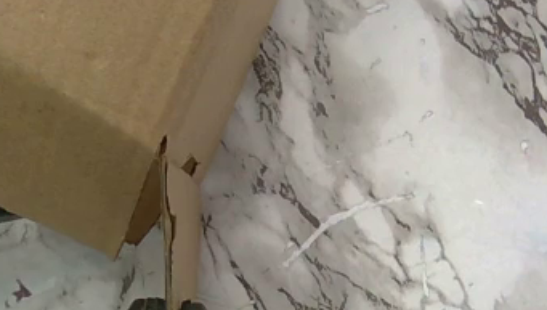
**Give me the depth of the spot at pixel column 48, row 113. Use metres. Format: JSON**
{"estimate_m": 0.116}

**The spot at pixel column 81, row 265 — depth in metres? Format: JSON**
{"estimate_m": 0.206}

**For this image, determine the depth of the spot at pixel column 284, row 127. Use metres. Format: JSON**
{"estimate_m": 0.212}

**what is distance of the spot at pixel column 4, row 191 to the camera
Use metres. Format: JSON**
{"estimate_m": 0.133}

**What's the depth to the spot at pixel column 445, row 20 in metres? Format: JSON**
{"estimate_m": 0.216}

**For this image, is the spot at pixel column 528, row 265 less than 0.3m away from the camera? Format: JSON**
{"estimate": true}

